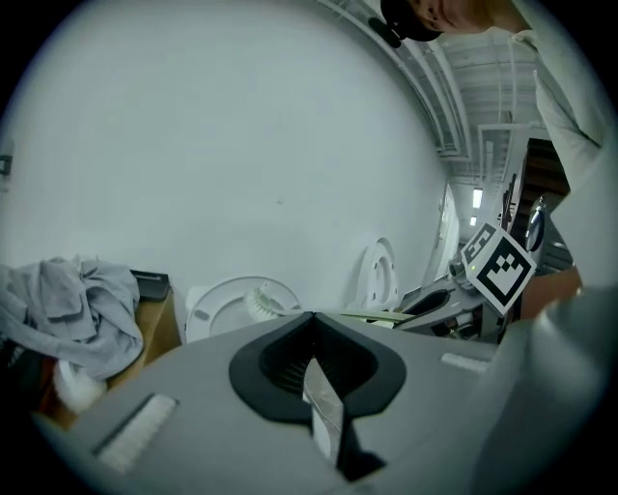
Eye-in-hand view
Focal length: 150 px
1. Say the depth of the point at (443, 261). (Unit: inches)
Around 122.6in.
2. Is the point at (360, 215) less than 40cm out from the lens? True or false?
false
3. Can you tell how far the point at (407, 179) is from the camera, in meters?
The depth is 1.104m.
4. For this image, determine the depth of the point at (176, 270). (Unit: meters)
Depth: 0.416m.
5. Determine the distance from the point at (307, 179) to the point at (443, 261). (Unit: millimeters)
Estimated: 4428mm.
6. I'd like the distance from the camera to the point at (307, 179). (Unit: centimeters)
It's roughly 60.8cm from the lens.
